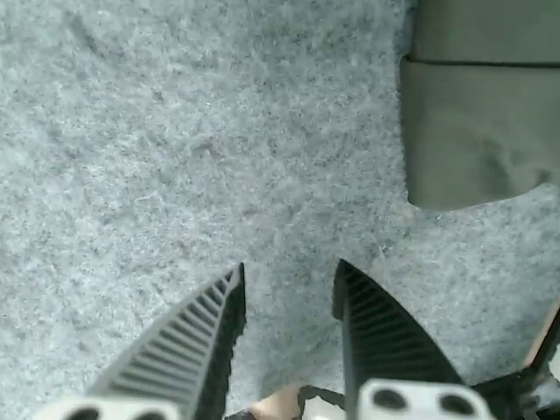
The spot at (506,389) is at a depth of 26.6 cm.
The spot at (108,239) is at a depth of 20.6 cm.
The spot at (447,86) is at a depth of 18.1 cm.
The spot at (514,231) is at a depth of 21.5 cm.
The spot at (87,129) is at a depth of 18.3 cm.
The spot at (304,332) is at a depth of 23.9 cm.
